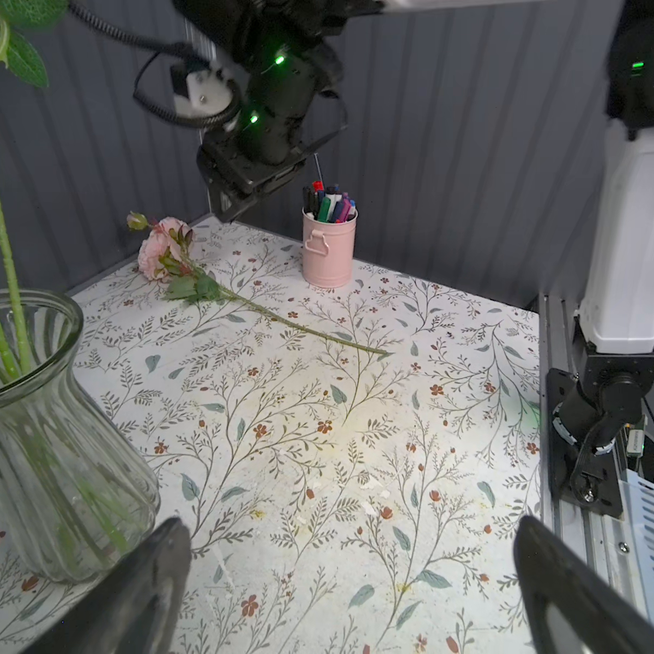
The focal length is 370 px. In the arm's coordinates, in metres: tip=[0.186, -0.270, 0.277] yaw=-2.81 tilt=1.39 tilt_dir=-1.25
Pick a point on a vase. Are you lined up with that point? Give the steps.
Vase: pixel (73, 486)
Spot straight below the gripper: below the image
Gap right in the image ≈ -0.178 m
Gap up in the image ≈ 0.091 m
Image right, in the arm's axes = (cos(yaw), sin(yaw)) = (cos(-2.81), sin(-2.81)) = (-0.946, -0.326)
Image up, in the arm's axes = (-sin(yaw), cos(yaw)) = (0.326, -0.946)
Move = gap right × image right + gap up × image up = -0.178 × (-0.946, -0.326) + 0.091 × (0.326, -0.946) = (0.198, -0.028) m
New position = tip + move = (0.186, -0.270) + (0.198, -0.028) = (0.384, -0.298) m
Distance to move = √(0.198² + (-0.028)²) = 0.200 m
Lined up (within 0.02 m)? 0.200 ≥ 0.02, so no
